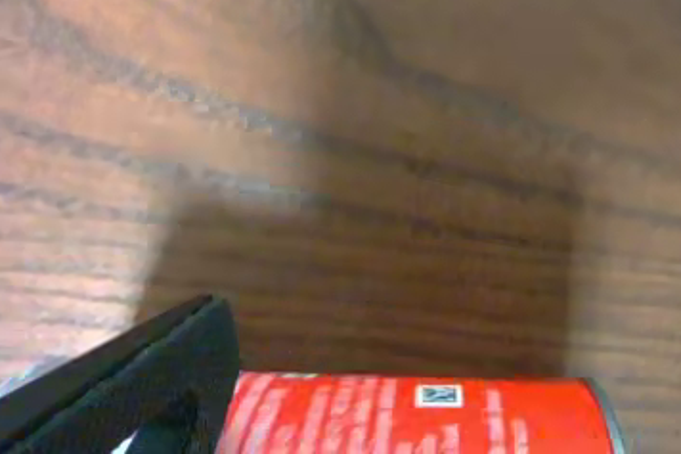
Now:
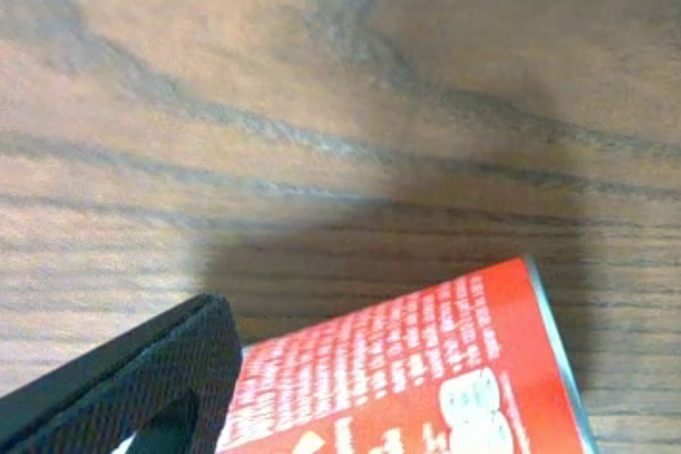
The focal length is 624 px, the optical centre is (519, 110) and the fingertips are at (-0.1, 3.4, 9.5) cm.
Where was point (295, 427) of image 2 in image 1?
out of view
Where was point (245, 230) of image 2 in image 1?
[156, 225]
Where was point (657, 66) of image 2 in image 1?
[677, 71]
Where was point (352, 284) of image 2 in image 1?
[289, 301]
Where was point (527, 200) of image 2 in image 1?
[510, 216]
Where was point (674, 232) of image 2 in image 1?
[680, 268]
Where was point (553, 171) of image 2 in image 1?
[545, 185]
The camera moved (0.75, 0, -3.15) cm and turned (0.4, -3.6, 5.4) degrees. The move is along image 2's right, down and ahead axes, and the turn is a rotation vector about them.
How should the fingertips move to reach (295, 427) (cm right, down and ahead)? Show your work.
Match in image 1: out of view, so can't triangulate
Estimated depth ≈ 11.8 cm
Right of the camera = (x − centre x) × depth / focal length = (295 − 519) × 11.8 / 624 = -4.2 cm
Down from the camera = (y − centre y) × depth / focal length = (427 − 110) × 11.8 / 624 = 6.0 cm
Offset = (right, down, depth) − fingertips = (-4.2, 6.0, 11.8) − (-0.1, 3.4, 9.5) = (-4.1, 2.6, 2.3) cm
Between the fingers? no
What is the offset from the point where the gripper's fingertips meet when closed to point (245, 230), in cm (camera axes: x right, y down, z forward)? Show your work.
Match in image 1: (156, 225)
Lens distortion: small
Without the rotation = (156, 225) rotated by (-0.4, 3.6, -5.4) degrees = (218, 256)
Disparity in x = 218 − 245 = -27 px
Pixels from centre = 218 − 519 = -301 px
Depth = (focal length × move right − pixels from centre × move ahead) / disparity = (624 × 0.75 − (-301) × (-3.15)) / (-27) = (468 − 948.15) / (-27) = -480.15 / (-27) = 17.8 cm
Right of the camera = (x − centre x) × depth / focal length = (245 − 519) × 17.8 / 624 = -7.8 cm
Down from the camera = (y − centre y) × depth / focal length = (230 − 110) × 17.8 / 624 = 3.4 cm
Offset = (right, down, depth) − fingertips = (-7.8, 3.4, 17.8) − (-0.1, 3.4, 9.5) = (-7.7, 0.0, 8.3) cm
Between the fingers? no
